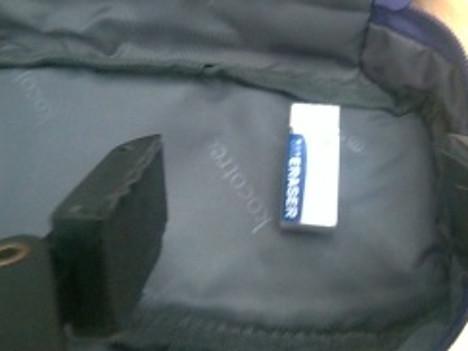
<question>Before I go further, how long is the white eraser?</question>
<answer>At full length, the white eraser measures close to 43 millimetres.</answer>
<question>What would you say the width of the white eraser is?</question>
<answer>The width across the white eraser works out to 17 millimetres.</answer>
